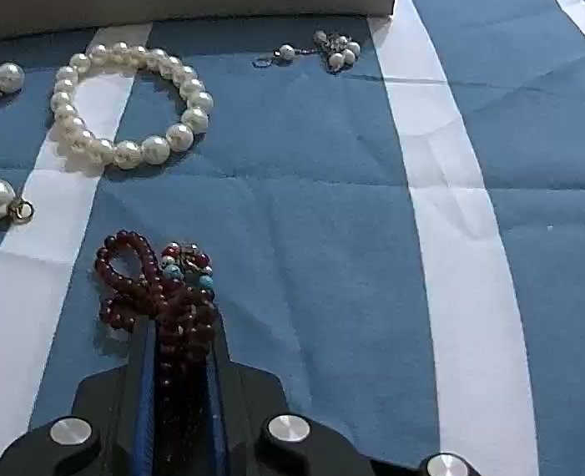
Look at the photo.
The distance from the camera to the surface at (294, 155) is 6.8 inches.
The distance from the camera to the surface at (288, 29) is 8.7 inches.
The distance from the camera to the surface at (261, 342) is 5.2 inches.
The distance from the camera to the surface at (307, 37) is 8.6 inches.
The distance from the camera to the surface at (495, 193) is 6.5 inches.
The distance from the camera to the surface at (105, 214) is 6.1 inches.
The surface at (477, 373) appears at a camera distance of 5.0 inches.
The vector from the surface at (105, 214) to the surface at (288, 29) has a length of 4.9 inches.
